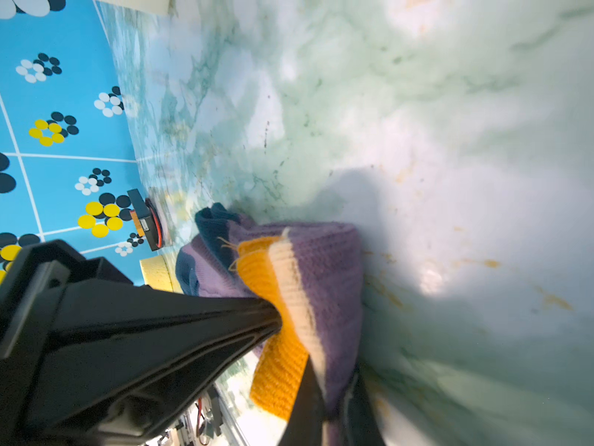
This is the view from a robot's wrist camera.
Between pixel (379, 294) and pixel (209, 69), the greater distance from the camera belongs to pixel (209, 69).
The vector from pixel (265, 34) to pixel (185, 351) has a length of 0.12 m.
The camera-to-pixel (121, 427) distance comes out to 0.11 m.
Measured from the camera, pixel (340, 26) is 0.07 m away.
